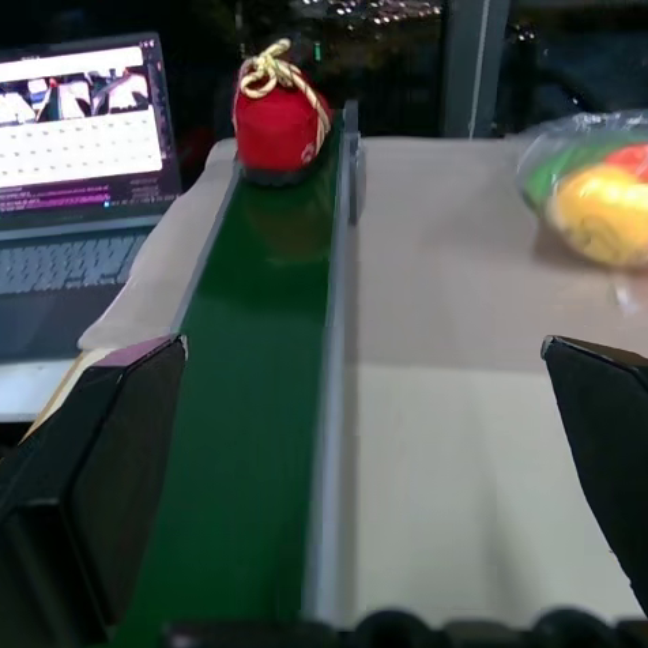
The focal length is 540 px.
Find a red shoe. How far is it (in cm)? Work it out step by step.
Position in the image: (282, 119)
Endpoints: (241, 66), (307, 173)
Apparent size = sqrt((307 - 241)^2 + (173 - 66)^2) = 126 px
Physical size: about 8.2 cm
Distance from the camera = focal length * physical size / apparent size = 540 * 8.2 / 126 = 35.1 cm
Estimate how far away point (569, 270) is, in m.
0.371
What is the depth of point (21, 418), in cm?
42.4
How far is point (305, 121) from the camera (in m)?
0.340
